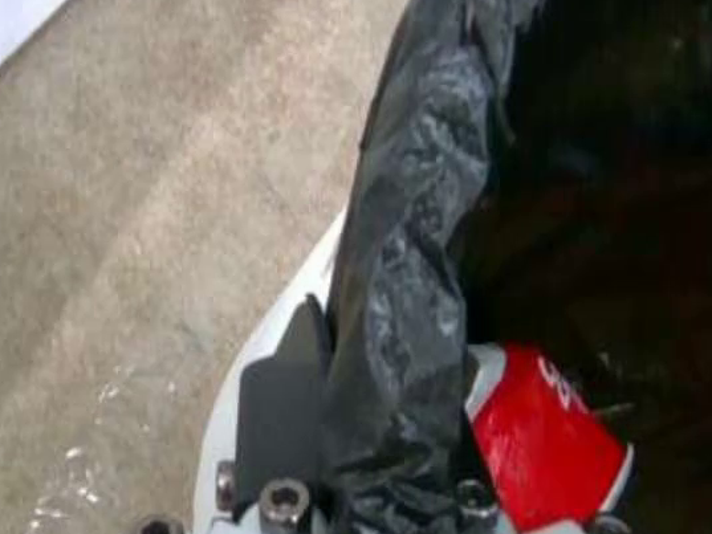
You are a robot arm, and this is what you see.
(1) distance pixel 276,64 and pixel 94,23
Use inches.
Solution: 6.7 inches
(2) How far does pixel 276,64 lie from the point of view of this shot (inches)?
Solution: 25.3 inches
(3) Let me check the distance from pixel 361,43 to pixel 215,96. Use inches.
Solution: 7.4 inches
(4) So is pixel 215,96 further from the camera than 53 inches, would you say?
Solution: no
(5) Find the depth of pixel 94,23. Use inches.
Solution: 22.3 inches
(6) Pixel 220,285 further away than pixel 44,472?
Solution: yes
